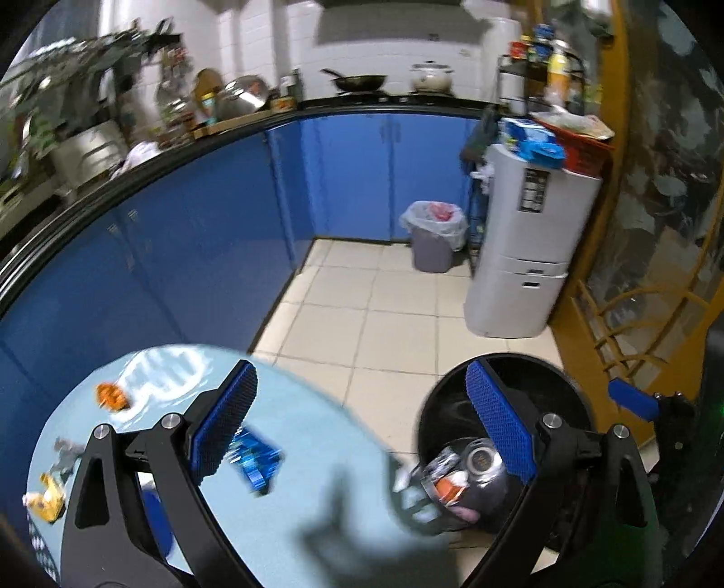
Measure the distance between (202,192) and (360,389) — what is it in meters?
0.80

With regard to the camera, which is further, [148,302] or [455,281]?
[455,281]

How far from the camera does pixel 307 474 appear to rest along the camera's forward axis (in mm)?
196

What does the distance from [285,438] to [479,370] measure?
198 millimetres

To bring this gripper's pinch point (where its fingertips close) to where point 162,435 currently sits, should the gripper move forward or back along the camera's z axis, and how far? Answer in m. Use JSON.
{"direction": "back", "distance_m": 0.073}

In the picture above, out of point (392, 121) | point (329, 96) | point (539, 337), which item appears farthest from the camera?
point (329, 96)

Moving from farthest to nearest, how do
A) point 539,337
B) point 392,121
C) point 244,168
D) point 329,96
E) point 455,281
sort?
point 329,96
point 455,281
point 392,121
point 539,337
point 244,168

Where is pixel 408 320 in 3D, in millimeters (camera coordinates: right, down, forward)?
(198, 121, 1152)

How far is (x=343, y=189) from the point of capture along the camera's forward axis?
1433 mm

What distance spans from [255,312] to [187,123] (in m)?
1.00

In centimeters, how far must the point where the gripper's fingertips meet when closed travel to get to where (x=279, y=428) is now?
15.6

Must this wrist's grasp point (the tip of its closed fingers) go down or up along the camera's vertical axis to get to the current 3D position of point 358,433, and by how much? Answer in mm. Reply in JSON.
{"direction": "down", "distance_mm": 93}

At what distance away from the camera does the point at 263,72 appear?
4.065 feet

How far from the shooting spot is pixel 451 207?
1.32 m

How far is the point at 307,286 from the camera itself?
4.428 feet

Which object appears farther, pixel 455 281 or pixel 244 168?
pixel 455 281

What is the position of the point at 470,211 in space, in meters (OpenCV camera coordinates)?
(0.581, -0.423, 1.361)

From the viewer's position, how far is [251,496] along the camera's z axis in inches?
6.88

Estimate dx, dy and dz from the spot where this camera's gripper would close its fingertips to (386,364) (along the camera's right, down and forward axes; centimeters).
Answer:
(9.0, 23.2, 85.4)

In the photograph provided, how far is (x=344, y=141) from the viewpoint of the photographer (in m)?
1.25

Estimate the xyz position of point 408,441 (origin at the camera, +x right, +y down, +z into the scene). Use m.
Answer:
(0.143, 0.456, 0.751)

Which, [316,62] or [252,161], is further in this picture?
[316,62]

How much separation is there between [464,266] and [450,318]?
1.358ft

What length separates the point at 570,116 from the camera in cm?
51.4

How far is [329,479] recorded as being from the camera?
0.634 feet

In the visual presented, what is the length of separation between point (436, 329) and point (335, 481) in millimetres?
967

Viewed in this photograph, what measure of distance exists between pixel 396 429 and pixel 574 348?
2.391ft
